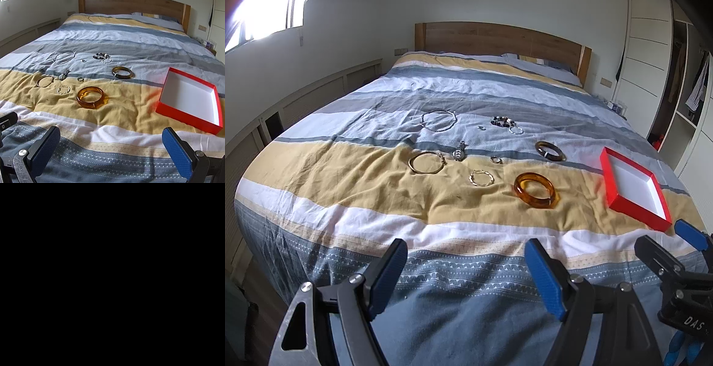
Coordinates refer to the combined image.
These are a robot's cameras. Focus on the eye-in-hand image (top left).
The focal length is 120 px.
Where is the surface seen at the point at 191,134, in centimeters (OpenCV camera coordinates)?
(18.2, 9.7, 21.7)

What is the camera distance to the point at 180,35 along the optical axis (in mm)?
1094

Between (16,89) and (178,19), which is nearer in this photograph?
(16,89)

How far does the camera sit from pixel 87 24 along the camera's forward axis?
124.9 centimetres

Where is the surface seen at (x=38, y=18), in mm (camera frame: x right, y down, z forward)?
(-1144, -1134, 1350)

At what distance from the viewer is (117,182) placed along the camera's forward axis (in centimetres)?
15.5

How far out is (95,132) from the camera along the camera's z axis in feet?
0.801

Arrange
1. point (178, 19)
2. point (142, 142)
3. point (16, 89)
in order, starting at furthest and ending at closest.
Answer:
point (178, 19) → point (16, 89) → point (142, 142)

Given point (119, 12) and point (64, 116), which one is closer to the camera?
point (64, 116)

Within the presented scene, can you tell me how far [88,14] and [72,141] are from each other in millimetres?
1789

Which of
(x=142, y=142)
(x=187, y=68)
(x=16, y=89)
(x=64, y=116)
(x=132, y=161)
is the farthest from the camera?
(x=187, y=68)

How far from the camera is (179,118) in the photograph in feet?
0.852

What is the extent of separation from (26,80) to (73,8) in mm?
2008

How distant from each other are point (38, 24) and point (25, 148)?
195.1 centimetres

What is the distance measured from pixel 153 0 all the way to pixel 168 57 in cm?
151.4

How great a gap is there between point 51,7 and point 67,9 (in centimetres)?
33.6

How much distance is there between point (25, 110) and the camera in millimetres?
276

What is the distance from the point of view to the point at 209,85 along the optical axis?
343 mm

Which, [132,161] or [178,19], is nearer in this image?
[132,161]

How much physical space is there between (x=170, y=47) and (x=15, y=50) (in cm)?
113.4

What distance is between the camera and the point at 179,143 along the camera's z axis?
76 mm

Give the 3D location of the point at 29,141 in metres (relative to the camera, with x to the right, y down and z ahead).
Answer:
(-0.172, 0.104, 0.189)

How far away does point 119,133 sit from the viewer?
0.240 metres
